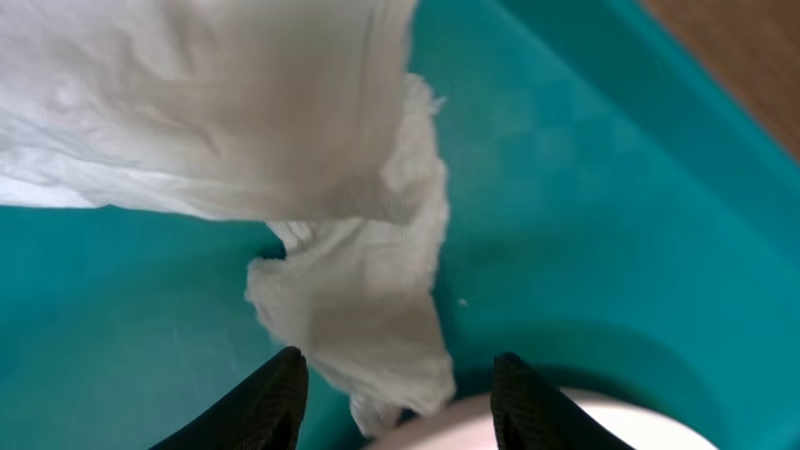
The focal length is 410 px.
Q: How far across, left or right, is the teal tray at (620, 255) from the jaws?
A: Right 7.7cm.
